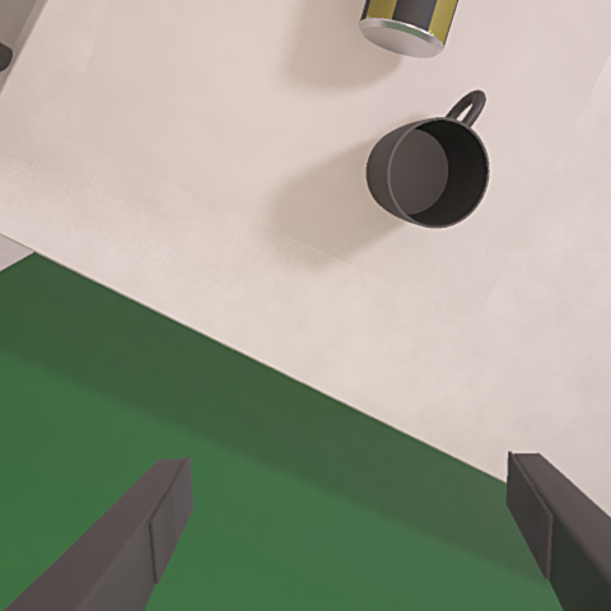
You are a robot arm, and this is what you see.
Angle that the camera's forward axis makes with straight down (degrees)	17 deg
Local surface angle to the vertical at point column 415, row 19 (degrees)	85 deg
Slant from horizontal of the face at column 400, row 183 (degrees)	0 deg
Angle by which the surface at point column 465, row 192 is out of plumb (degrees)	2 deg
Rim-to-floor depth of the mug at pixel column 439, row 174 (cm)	7.3cm
